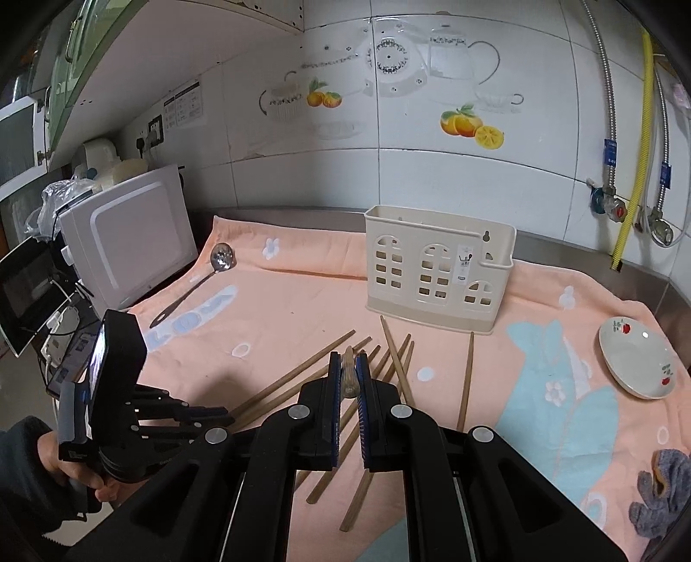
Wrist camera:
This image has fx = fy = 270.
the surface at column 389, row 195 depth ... 42.2 centimeters
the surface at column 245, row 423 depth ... 24.0 centimeters
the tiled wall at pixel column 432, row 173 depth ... 37.4 centimeters
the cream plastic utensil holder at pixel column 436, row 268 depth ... 31.1 centimeters
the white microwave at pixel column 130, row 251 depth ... 40.1 centimeters
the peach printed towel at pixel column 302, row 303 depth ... 42.0 centimeters
